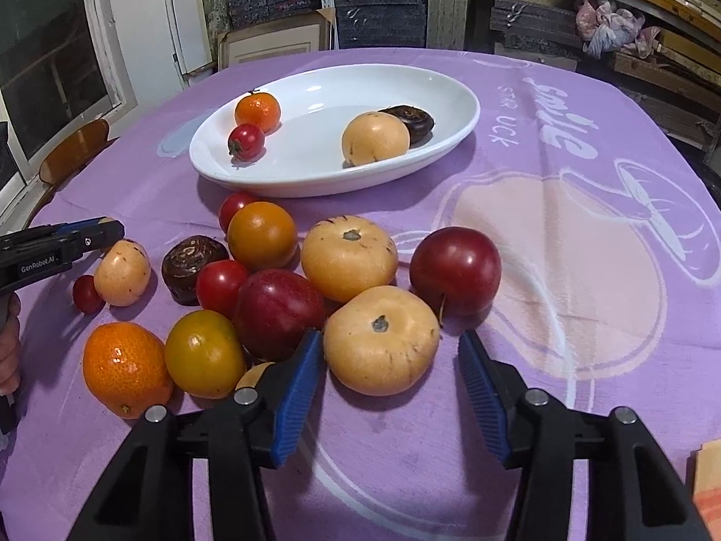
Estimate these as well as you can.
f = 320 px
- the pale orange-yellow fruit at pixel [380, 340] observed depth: 10.6 centimeters.
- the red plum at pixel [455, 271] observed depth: 12.2 centimeters.
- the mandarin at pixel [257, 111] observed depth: 25.2 centimeters.
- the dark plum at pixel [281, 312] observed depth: 11.2 centimeters.
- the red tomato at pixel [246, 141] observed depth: 22.3 centimeters.
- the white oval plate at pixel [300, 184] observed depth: 16.9 centimeters.
